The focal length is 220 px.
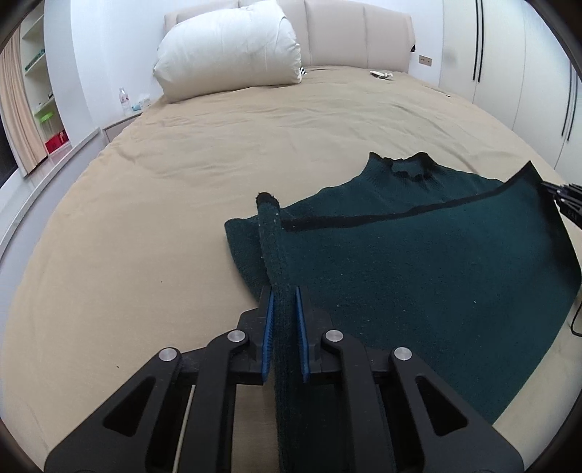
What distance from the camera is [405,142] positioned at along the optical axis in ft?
1.24

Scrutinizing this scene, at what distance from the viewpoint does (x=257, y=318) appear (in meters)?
0.09

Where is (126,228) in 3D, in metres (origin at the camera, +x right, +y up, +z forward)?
(-0.204, 0.009, 0.237)

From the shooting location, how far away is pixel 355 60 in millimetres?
1181

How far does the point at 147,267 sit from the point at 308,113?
48.4 cm

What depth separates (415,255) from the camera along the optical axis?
0.558 feet

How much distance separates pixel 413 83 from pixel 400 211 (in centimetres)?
132.2

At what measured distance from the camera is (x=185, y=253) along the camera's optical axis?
0.21 metres

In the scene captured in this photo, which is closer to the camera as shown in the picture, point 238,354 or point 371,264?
point 238,354

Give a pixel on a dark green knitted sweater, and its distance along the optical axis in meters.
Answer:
[418,262], 0.165 meters

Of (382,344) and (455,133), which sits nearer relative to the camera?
(382,344)

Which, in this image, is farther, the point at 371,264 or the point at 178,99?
the point at 178,99

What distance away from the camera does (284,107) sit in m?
0.53

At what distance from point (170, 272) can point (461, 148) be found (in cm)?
60.4

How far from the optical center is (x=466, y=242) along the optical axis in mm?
172

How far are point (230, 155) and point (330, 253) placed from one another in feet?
0.85

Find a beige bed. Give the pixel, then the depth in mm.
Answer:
(181, 189), 289 mm

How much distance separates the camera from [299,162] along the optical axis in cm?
32.4

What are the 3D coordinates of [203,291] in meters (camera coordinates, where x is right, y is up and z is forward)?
(-0.071, -0.048, 0.181)
